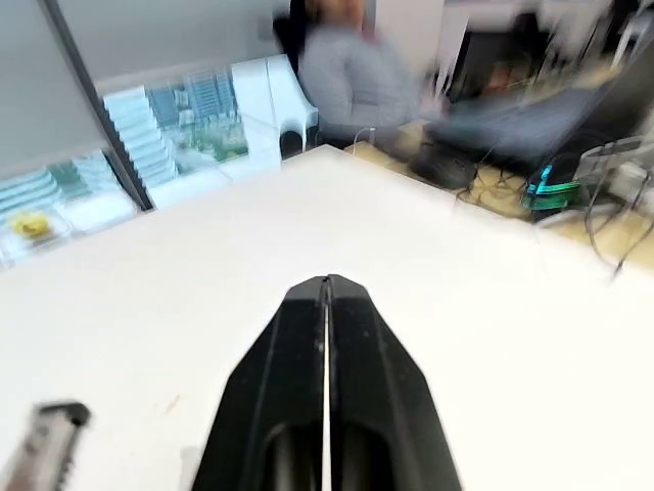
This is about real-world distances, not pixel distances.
The distance of the point at (160, 430) from the point at (645, 452) is about 35.2 cm.
The distance separating the point at (300, 313) and the point at (43, 420) is roughly 31.1 cm.
The point at (160, 430) lies at roughly 24.0 cm from the camera.
The distance between the camera and the point at (38, 464) comes out to 22.4 cm.
The point at (536, 185) lies at a distance from the point at (374, 333) of about 48.1 cm.
The estimated depth of the point at (536, 185) from the camera is 43.5 cm.
